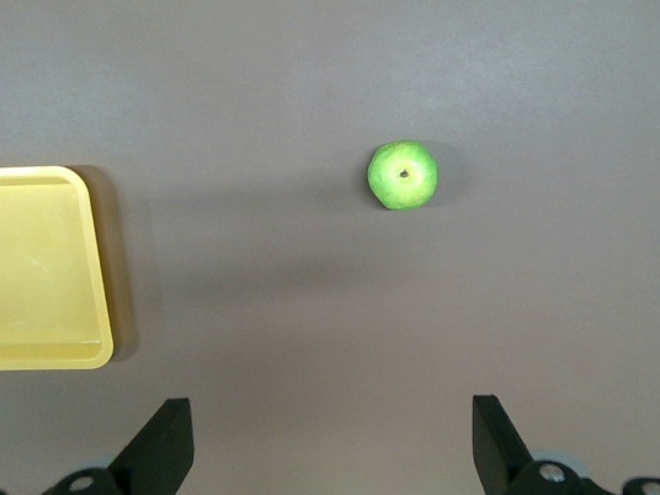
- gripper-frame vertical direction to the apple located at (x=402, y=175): up
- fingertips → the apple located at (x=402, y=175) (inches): 14.2
